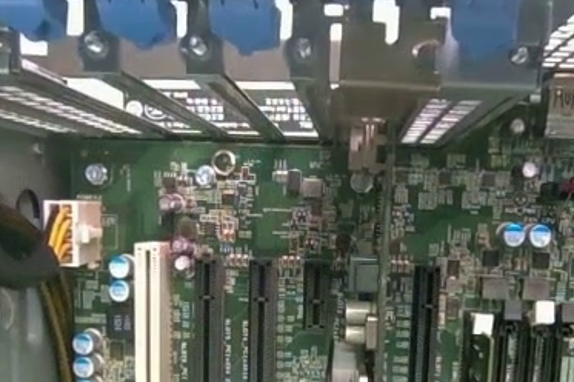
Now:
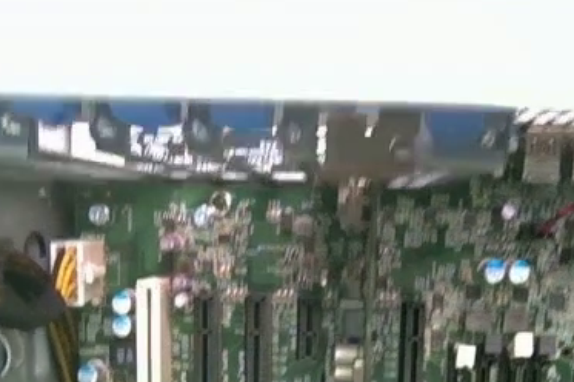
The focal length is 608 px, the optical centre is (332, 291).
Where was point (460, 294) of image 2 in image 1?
[477, 261]
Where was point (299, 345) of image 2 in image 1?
[306, 314]
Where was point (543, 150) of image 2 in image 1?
[568, 102]
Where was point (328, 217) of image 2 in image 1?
[338, 179]
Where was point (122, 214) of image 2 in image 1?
[120, 174]
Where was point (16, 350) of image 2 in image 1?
[5, 311]
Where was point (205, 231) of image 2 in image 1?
[208, 191]
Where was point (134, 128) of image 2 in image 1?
[126, 44]
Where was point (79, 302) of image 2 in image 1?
[73, 263]
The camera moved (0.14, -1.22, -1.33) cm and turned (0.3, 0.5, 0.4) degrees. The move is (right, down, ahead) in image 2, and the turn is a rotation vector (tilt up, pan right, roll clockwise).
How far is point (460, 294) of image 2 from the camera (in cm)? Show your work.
In image 1: (477, 261)
Lens distortion: small
With the camera's turn undone = (477, 261) rotated by (-0.3, -0.5, -0.4) degrees = (471, 263)
Parallax in y = 263 - 294 = -31 px
Pixels from centre = 263 - 291 = -28 px
Depth = (focal length · move down - pixels from centre · move ahead) / parallax = (608 · (-1.22) - (-28) · (-1.33)) / (-31) = (-741.76 - 37.24) / (-31) = -779 / (-31) = 25.1 cm
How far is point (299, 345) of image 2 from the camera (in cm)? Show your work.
In image 1: (306, 314)
Lens distortion: small
With the camera's turn undone = (306, 314) rotated by (-0.3, -0.5, -0.4) degrees = (301, 317)
Parallax in y = 317 - 345 = -28 px
Pixels from centre = 317 - 291 = 26 px
Depth = (focal length · move down - pixels from centre · move ahead) / parallax = (608 · (-1.22) - 26 · (-1.33)) / (-28) = (-741.76 - (-34.58)) / (-28) = -707.18 / (-28) = 25.3 cm
